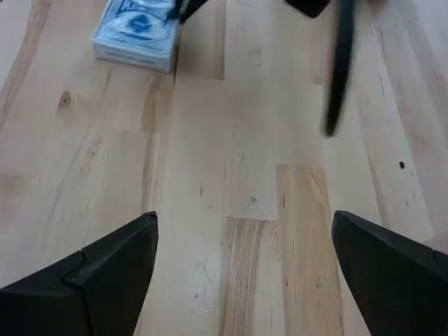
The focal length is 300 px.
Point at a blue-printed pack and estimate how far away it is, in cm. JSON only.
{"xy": [135, 33], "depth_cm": 25.6}
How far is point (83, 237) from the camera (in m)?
0.20
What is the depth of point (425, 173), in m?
0.27
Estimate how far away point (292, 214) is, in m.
0.23
